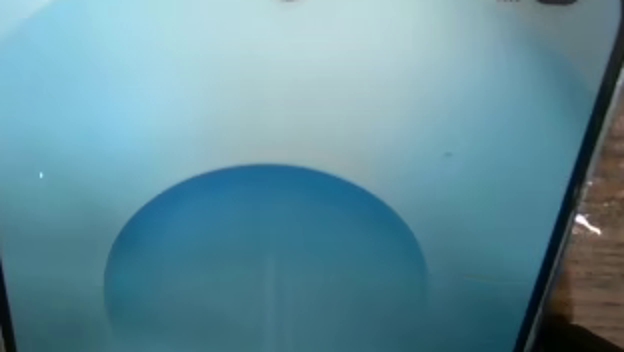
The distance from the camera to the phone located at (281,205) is 76 mm.
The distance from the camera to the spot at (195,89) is 68 mm.
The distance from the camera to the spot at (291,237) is 78 mm.
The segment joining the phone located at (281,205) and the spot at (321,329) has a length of 20 mm.
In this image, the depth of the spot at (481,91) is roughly 71 mm.
